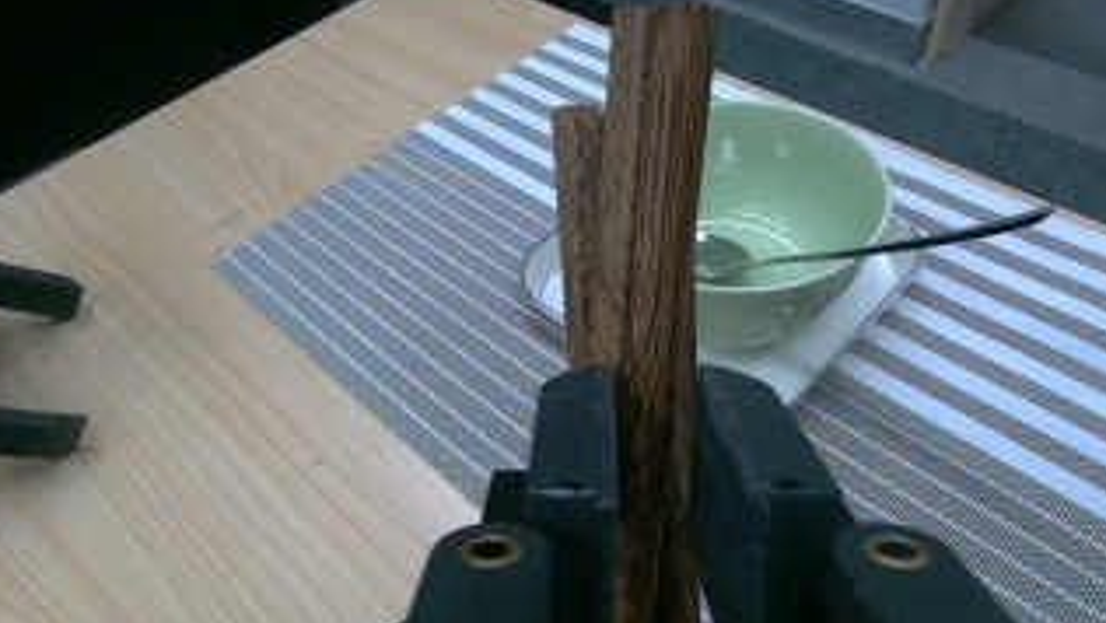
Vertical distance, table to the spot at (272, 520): 0 mm
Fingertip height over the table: 182 mm
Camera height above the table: 276 mm
